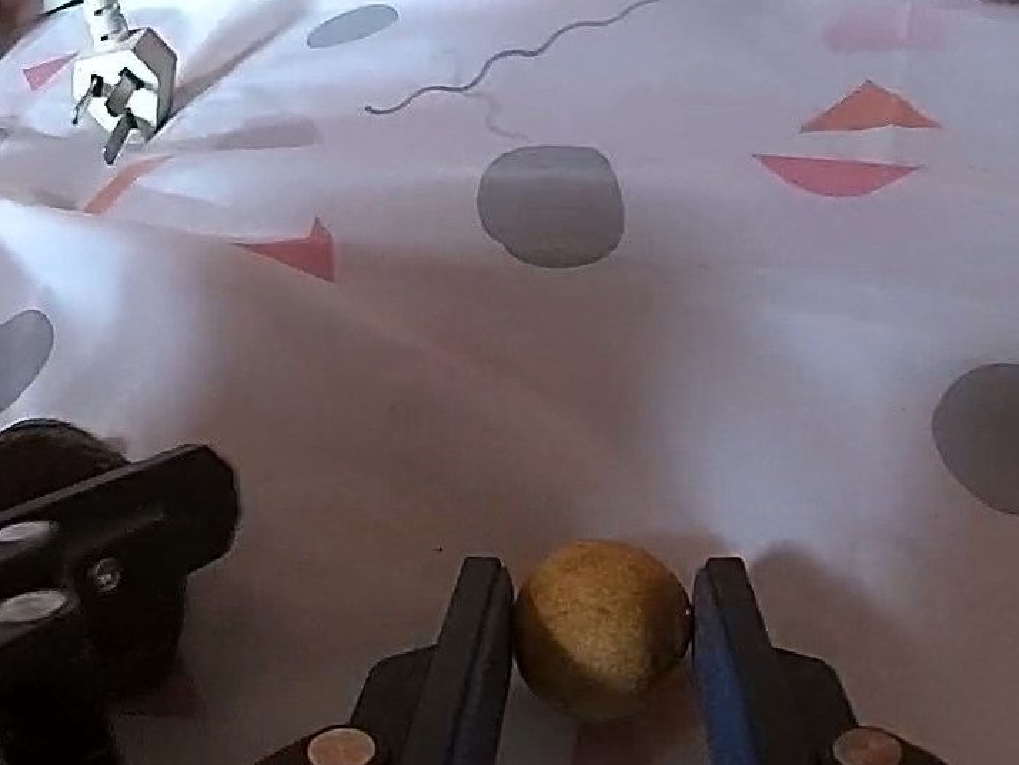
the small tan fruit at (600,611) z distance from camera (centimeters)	10.7
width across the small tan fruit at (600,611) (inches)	0.9
